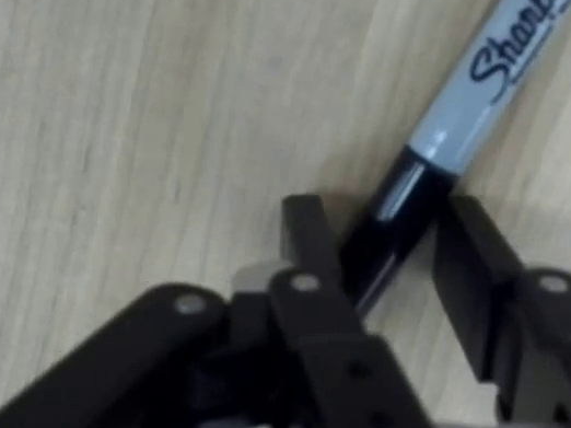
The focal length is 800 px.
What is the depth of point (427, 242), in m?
0.175
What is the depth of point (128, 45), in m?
0.167
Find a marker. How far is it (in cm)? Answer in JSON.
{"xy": [510, 32], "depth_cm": 15.3}
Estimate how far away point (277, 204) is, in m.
0.175
